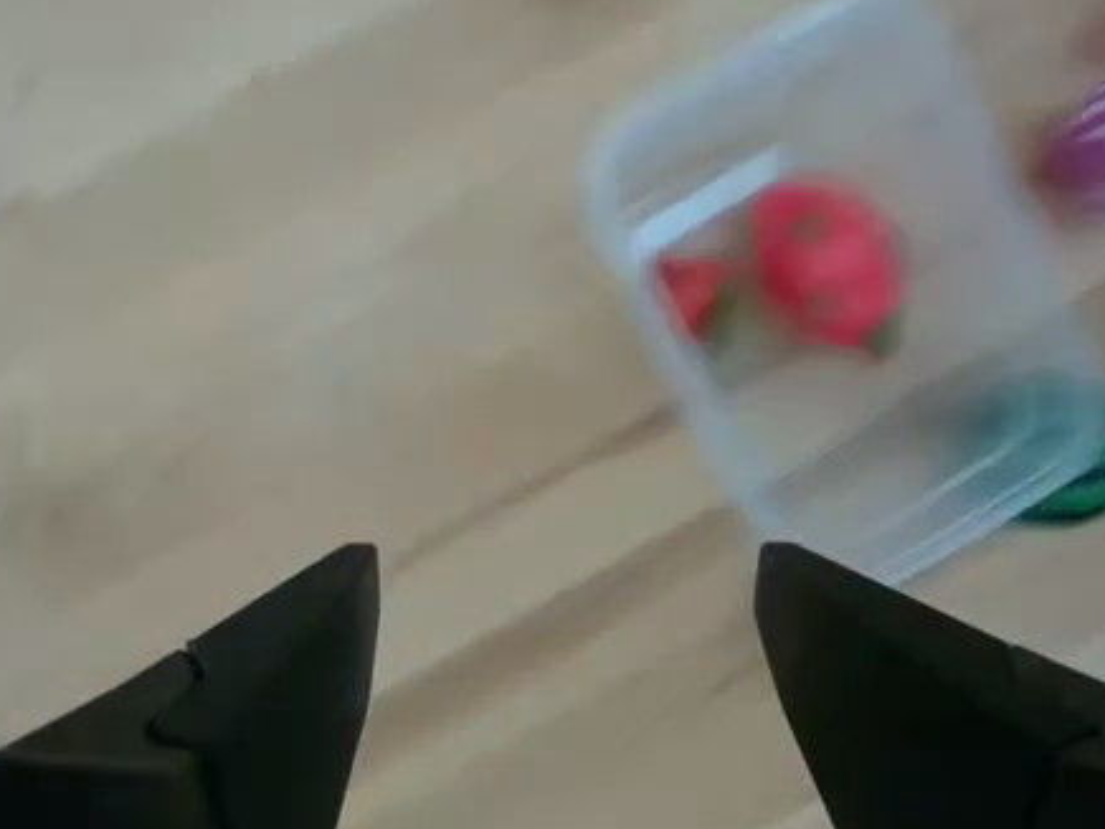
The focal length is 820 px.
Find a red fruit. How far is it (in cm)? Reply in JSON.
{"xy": [830, 262], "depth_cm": 28.7}
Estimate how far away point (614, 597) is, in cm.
34.0
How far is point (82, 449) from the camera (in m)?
0.32
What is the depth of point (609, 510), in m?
0.34
